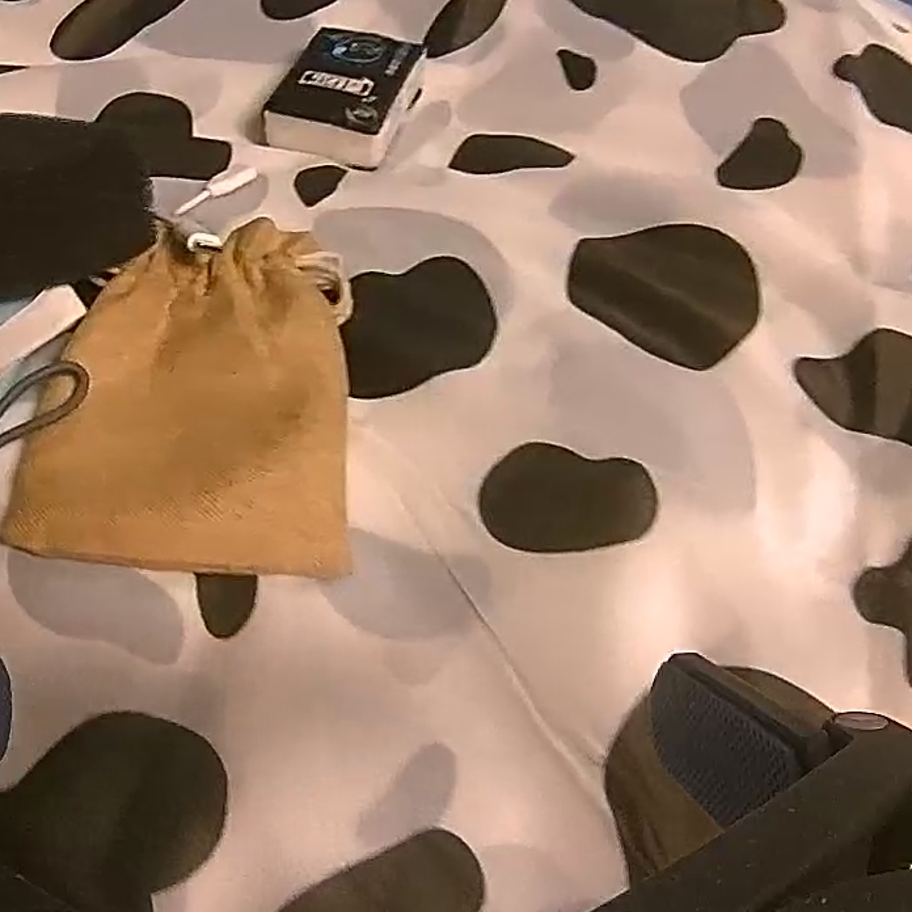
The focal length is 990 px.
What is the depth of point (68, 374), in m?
0.294
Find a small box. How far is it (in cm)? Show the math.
Location: (351, 89)
Endpoints: (283, 78), (408, 111)
Size in the image = √((408 − 283)² + (111 − 78)²) = 129 px
Physical size ≈ 5.4 cm
Depth = focal length × physical size ÷ size in the image = 990 × 5.4 ÷ 129 = 41.4 cm
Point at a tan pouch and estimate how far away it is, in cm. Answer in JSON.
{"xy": [206, 438], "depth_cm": 28.1}
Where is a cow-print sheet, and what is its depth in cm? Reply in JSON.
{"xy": [824, 349], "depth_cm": 30.8}
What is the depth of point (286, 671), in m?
0.243
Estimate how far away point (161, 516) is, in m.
0.268
